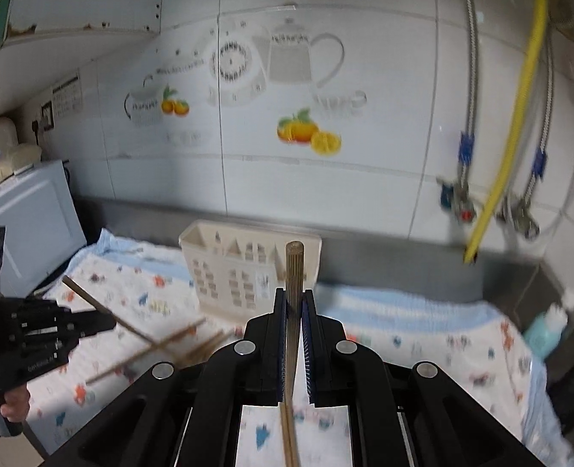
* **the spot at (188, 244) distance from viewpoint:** 34.8 cm
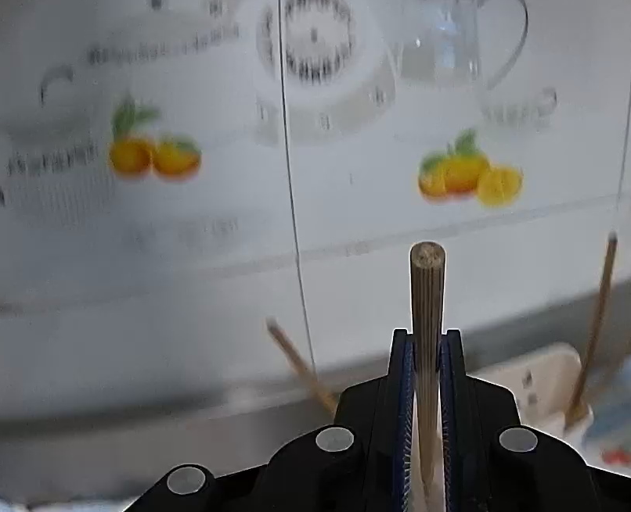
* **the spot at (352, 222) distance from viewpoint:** 36.9 cm
